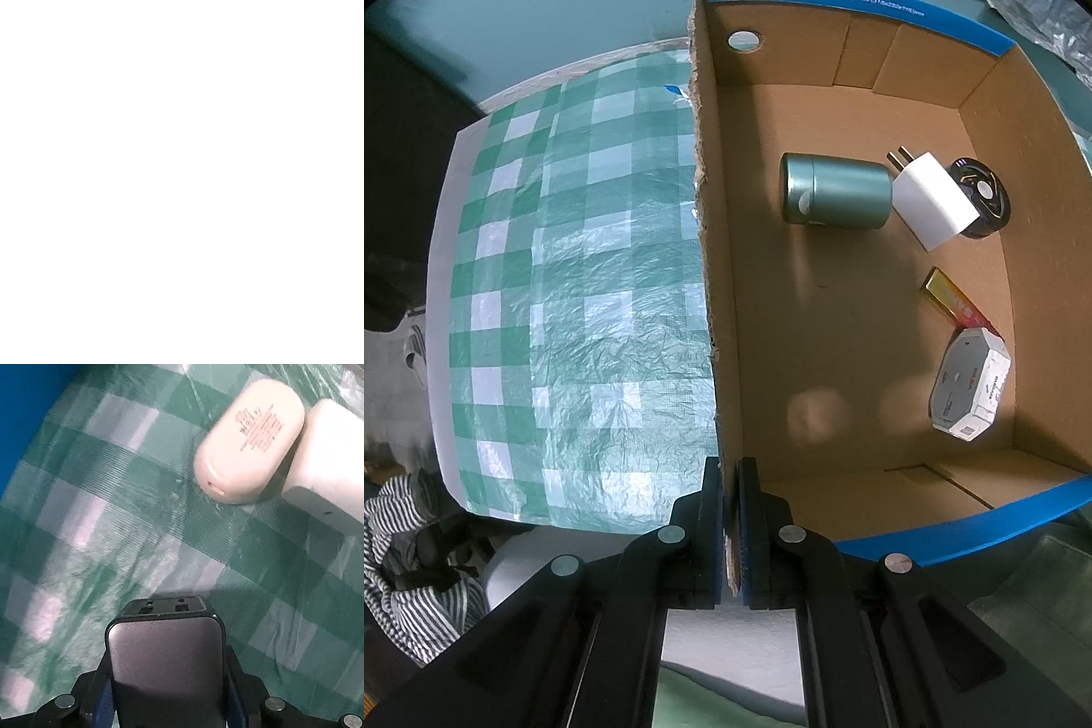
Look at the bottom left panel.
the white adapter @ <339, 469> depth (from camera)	11 cm
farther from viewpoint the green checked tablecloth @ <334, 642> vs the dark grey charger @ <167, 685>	the green checked tablecloth
